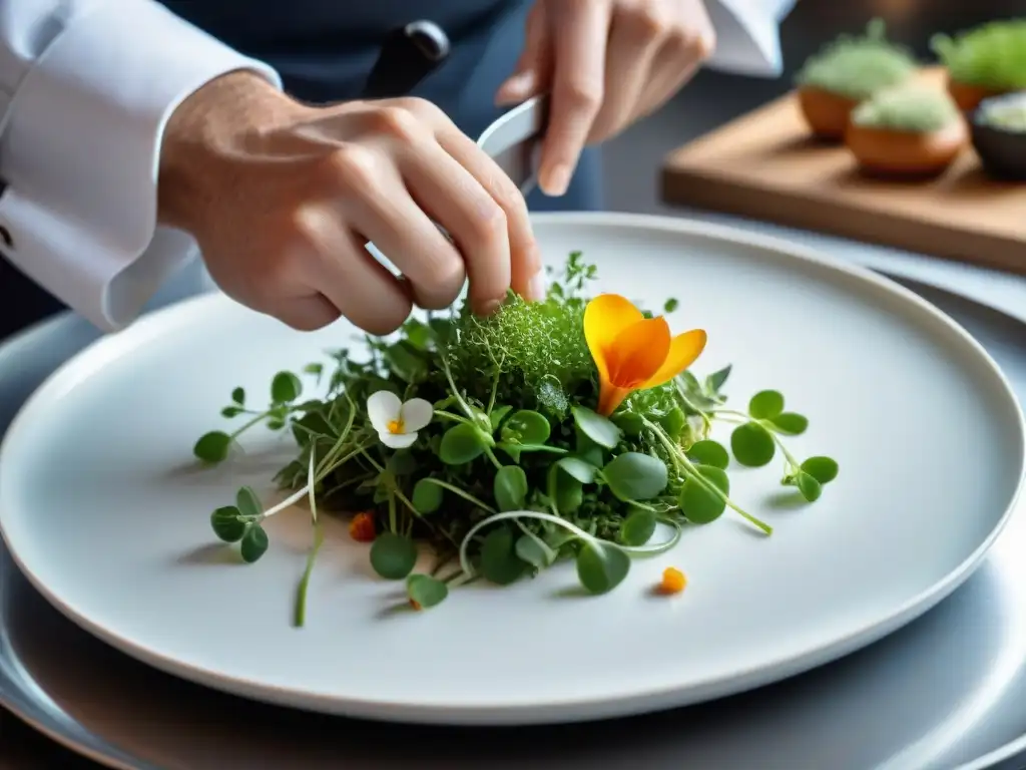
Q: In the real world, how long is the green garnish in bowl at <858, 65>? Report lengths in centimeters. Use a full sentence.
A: Judging from the image, the green garnish in bowl at <858, 65> is about 6.0cm long.
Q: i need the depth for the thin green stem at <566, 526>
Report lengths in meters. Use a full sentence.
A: From the lens, the thin green stem at <566, 526> is about 0.495m away.
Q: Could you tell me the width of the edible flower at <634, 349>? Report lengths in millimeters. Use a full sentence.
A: Width-wise, the edible flower at <634, 349> comes in at 31mm.
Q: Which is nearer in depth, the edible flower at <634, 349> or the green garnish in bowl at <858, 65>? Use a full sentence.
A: Between the edible flower at <634, 349> and the green garnish in bowl at <858, 65>, the one more in the foreground is the edible flower.
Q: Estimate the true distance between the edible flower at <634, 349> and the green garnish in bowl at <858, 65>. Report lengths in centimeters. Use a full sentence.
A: A straight line from the edible flower at <634, 349> to the green garnish in bowl at <858, 65> would be 48.0cm long.
